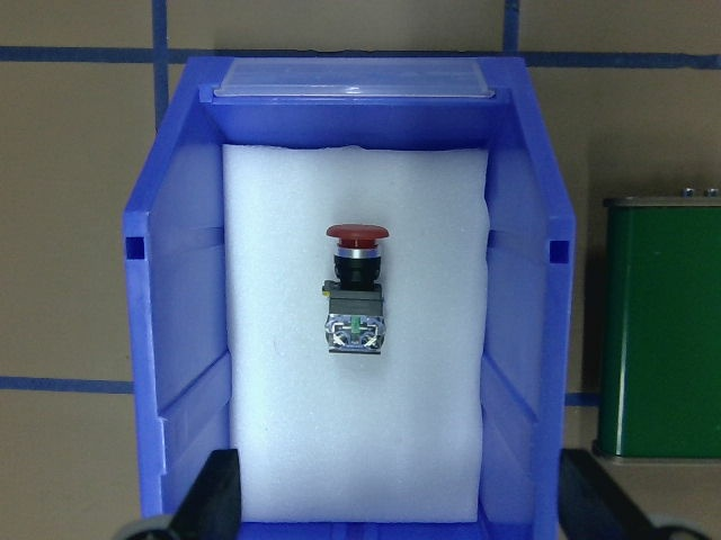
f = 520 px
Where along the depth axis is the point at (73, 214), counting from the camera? 37.4 centimetres
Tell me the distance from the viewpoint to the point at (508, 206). 29.2 centimetres
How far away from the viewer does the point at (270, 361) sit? 35.2 centimetres
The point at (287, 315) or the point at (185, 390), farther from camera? The point at (287, 315)
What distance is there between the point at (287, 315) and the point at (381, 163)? 11.7 centimetres
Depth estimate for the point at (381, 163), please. 33.5 centimetres
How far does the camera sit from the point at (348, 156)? 33.5 centimetres
